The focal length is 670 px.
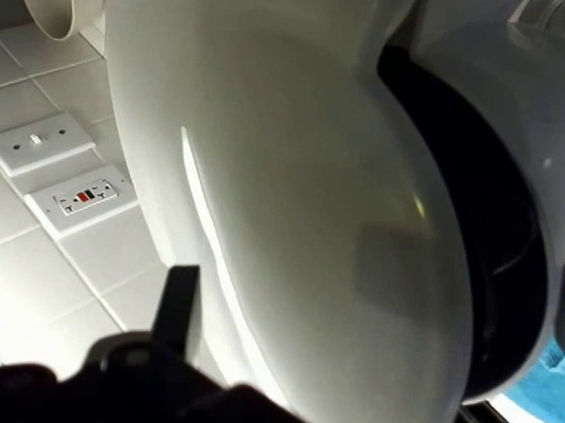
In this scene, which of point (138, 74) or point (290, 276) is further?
point (138, 74)

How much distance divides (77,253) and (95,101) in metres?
0.250

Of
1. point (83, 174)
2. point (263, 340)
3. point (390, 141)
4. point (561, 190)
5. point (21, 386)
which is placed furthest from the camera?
point (83, 174)

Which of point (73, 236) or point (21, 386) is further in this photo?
point (73, 236)

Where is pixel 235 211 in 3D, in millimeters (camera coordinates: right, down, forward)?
(-17, 0, 237)

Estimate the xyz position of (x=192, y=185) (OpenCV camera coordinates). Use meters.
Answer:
(-0.035, -0.010, 0.259)

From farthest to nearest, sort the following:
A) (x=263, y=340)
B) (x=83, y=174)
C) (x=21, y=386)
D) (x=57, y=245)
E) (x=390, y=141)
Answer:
(x=83, y=174) → (x=57, y=245) → (x=263, y=340) → (x=390, y=141) → (x=21, y=386)

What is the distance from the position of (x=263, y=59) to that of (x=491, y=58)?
0.078 metres

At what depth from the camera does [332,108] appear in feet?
0.633

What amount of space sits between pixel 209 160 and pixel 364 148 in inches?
2.82

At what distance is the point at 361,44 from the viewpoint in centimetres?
18.4

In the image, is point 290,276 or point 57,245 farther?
point 57,245

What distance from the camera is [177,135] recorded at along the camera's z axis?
25.7cm

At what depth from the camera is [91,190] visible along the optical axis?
0.773 m

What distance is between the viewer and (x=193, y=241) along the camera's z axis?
0.915 ft

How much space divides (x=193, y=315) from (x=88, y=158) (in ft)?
2.316

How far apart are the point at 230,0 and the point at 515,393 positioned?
20.81 inches

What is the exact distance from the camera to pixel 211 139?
0.236m

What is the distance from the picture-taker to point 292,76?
201 millimetres

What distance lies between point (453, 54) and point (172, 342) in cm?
13.7

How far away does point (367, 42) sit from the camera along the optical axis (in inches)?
7.24

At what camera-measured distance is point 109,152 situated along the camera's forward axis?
0.821 m

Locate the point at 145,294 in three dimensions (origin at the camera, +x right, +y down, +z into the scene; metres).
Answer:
(-0.147, 0.089, 0.712)
